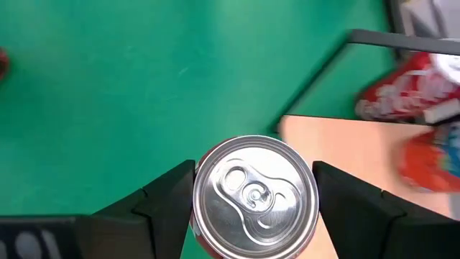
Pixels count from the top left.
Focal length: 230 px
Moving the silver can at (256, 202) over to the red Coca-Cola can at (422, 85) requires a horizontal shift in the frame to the right.
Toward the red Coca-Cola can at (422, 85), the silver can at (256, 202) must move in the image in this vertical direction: up.
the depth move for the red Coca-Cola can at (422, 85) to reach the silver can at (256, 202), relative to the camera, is closer
